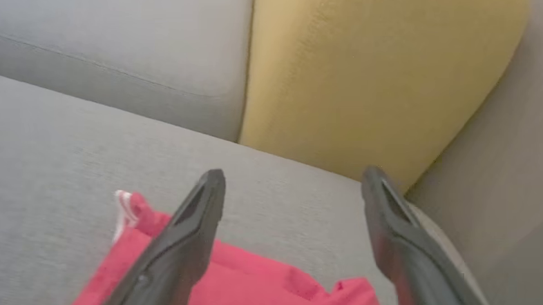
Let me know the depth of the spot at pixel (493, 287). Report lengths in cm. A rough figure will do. 44
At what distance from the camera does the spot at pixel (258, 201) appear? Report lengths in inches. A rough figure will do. 13
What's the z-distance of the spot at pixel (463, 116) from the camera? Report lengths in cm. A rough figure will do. 49
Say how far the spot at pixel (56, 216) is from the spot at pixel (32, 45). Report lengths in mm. 353
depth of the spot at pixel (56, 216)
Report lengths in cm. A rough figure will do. 24
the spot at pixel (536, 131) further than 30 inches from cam No.
